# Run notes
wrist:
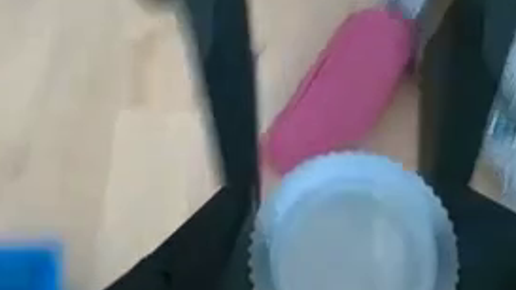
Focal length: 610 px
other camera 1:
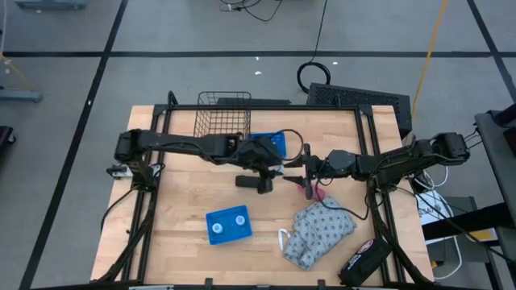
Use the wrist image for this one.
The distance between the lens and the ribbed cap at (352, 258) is 89 mm.
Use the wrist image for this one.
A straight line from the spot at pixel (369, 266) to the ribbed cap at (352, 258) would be 3 mm long.
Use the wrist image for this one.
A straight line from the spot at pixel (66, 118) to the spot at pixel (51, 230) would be 64 mm long.
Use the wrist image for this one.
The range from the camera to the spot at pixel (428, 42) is 134 mm.
